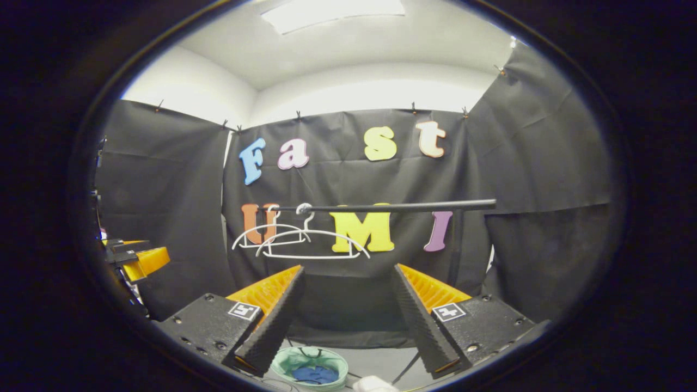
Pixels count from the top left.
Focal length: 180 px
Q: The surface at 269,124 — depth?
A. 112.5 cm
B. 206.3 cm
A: A. 112.5 cm
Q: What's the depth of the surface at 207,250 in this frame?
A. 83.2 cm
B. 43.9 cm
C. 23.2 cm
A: A. 83.2 cm
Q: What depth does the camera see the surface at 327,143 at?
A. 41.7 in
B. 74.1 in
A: A. 41.7 in
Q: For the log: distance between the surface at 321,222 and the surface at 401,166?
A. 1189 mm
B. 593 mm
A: B. 593 mm
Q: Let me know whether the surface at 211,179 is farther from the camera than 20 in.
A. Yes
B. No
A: A. Yes
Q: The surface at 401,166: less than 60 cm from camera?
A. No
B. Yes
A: A. No
